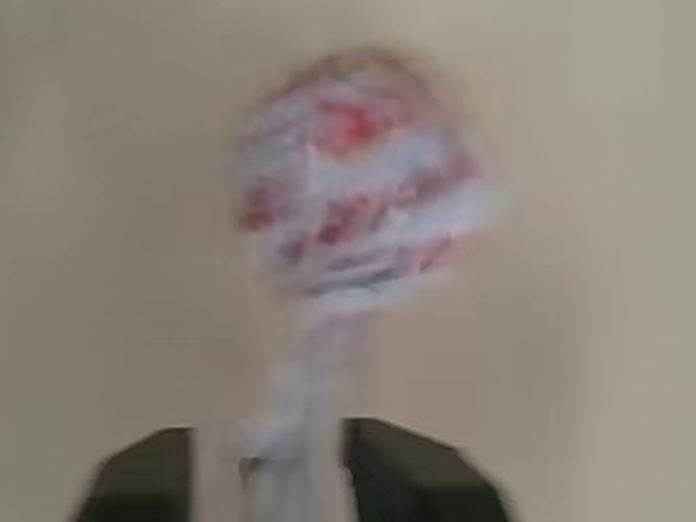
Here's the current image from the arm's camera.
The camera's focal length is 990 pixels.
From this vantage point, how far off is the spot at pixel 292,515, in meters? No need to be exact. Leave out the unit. 0.10
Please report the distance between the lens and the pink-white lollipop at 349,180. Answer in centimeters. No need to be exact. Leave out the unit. 10
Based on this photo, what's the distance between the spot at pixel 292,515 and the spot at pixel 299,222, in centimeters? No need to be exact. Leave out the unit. 3
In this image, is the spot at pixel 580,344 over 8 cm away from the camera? Yes
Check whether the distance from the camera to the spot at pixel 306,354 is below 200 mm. Yes
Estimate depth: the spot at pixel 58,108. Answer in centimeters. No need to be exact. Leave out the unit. 13
